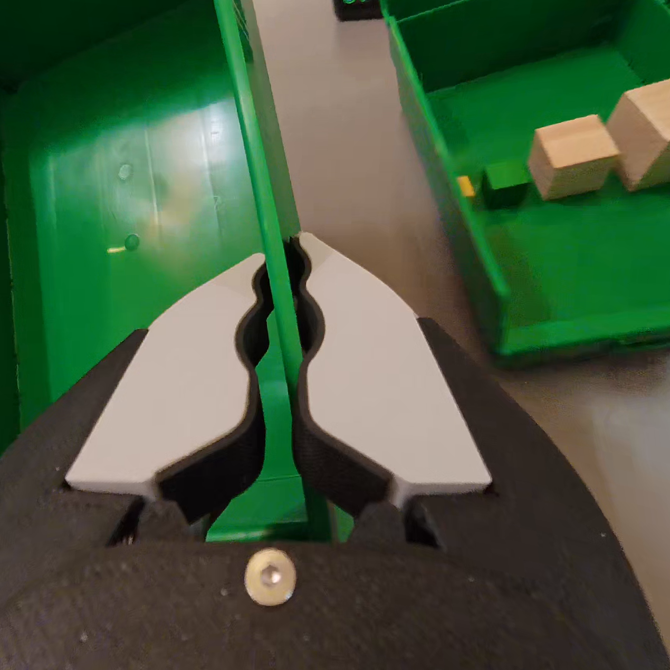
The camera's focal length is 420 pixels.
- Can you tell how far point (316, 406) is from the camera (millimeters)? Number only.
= 78
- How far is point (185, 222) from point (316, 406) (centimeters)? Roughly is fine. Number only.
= 18
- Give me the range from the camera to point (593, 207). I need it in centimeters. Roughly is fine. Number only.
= 33
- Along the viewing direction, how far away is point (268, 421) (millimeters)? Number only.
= 198
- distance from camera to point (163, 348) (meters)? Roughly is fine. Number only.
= 0.09
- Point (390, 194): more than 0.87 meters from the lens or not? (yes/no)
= No.
